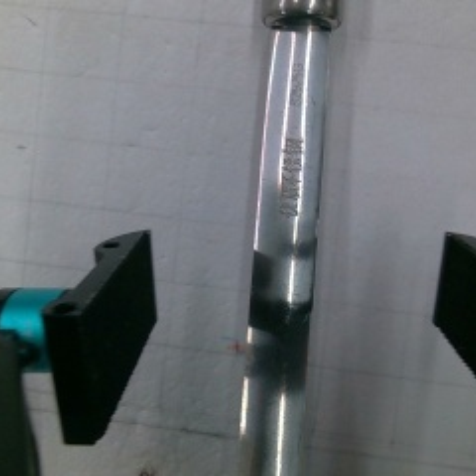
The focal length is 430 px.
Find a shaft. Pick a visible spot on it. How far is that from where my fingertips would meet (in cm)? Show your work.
Where the fingertips would meet: at (290, 266), depth ≈ 11.4 cm
Shaft: at (284, 246), depth ≈ 12.1 cm
Ahead = object depth - fingertip depth = 12.1 - 11.4 = 0.7 cm
Right of the fingertips ≈ -0.1 cm
Down from the fingertips ≈ -0.5 cm
Total distance = √(ahead² + right² + down²) = √(0.7² + (-0.1)² + (-0.5)²) = 0.9 cm
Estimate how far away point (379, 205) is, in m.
0.129
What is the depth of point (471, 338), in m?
0.086
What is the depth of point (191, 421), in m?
0.136
